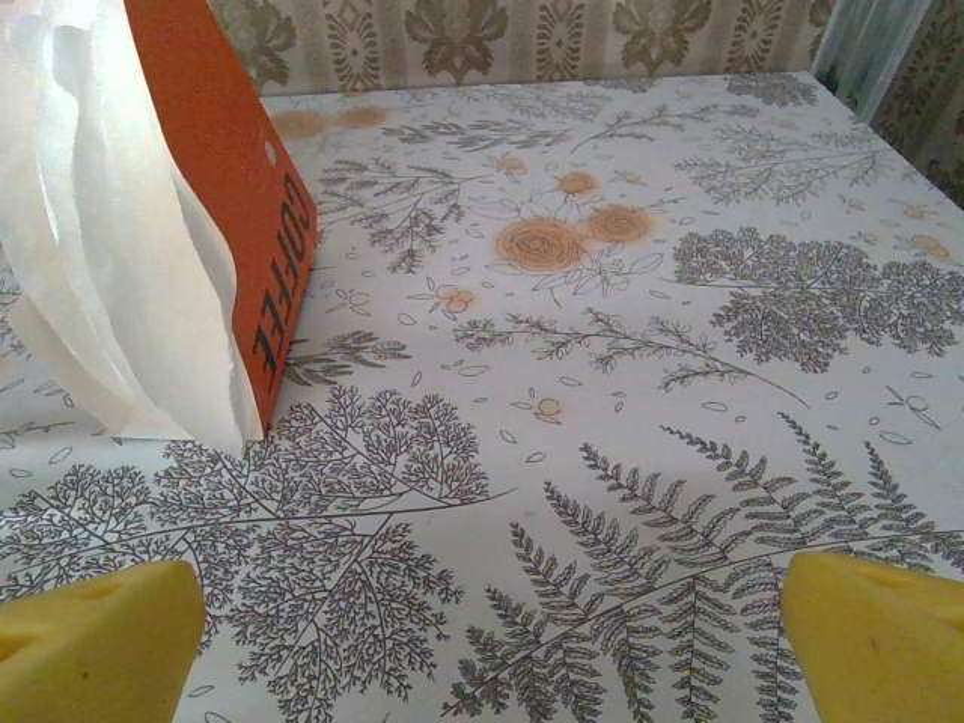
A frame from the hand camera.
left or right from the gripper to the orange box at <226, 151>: left
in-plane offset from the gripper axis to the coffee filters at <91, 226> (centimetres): left: 10.4 and up: 3.9
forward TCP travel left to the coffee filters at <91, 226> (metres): 0.084
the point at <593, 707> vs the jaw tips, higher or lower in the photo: lower
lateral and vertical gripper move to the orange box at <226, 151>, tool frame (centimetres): left: 8.3 and up: 5.4
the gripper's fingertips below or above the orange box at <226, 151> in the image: below
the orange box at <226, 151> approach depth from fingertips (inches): 5.0
